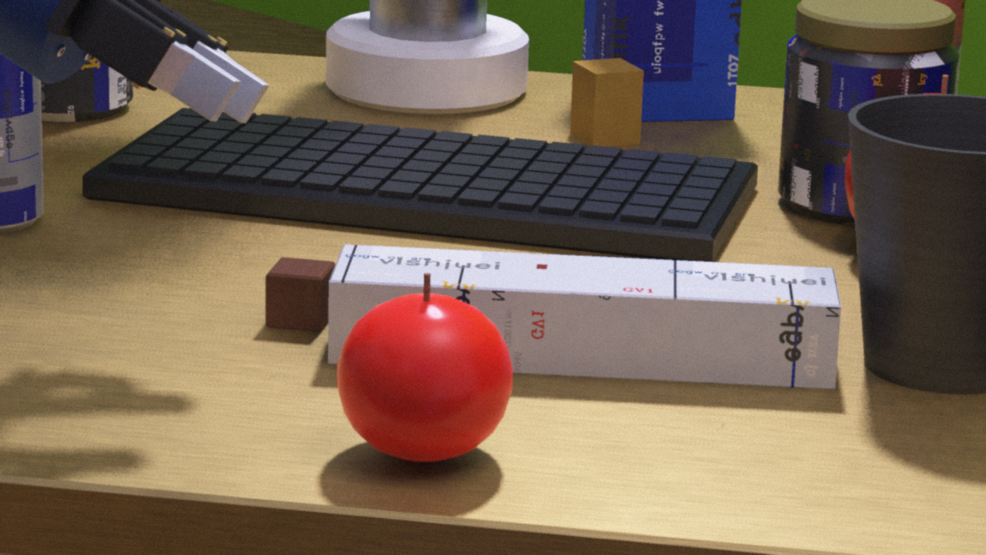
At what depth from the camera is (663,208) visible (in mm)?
1209

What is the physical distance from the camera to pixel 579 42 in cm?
459.8

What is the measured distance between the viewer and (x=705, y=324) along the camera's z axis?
102.8 centimetres

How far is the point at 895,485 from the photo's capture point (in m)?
0.943

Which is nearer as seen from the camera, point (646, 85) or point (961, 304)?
point (961, 304)

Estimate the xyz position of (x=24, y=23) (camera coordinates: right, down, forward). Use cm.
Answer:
(-17.7, -9.6, 99.5)

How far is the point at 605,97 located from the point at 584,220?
180 millimetres

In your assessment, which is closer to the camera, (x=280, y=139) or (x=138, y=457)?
(x=138, y=457)

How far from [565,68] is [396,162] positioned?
3389 mm

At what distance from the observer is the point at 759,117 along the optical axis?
143.3 centimetres

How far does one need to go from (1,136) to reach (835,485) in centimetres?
43.5

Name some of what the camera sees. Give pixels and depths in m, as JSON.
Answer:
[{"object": "block", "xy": [606, 102], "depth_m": 1.359}, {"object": "box", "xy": [616, 312], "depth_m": 1.029}]

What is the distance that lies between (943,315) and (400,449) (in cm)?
22.9

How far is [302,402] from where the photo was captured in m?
1.003

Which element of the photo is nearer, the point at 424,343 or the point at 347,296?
the point at 424,343

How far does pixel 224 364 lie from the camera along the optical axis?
1.041 m

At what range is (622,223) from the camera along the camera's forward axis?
119.0cm

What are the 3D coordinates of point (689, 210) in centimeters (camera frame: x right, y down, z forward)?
(9.0, -3.0, 120.4)
